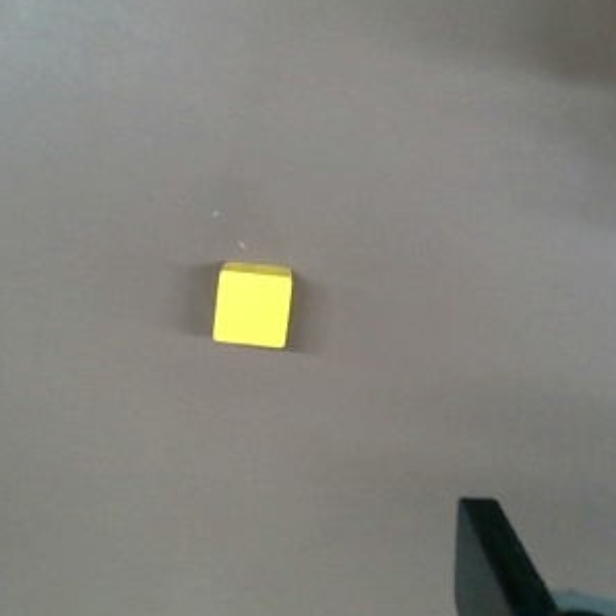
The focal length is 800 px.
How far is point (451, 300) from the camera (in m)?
0.59
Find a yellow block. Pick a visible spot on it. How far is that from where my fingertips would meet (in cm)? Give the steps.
Where the fingertips would meet: at (229, 517), depth ≈ 16.4 cm
Yellow block: at (253, 304), depth ≈ 53.5 cm
Ahead = object depth - fingertip depth = 53.5 - 16.4 = 37.1 cm
Right of the fingertips ≈ -0.9 cm
Down from the fingertips ≈ -0.7 cm
Total distance = √(ahead² + right² + down²) = √(37.1² + (-0.9)² + (-0.7)²) = 37.1 cm
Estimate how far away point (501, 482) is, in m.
0.60
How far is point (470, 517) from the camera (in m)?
0.15
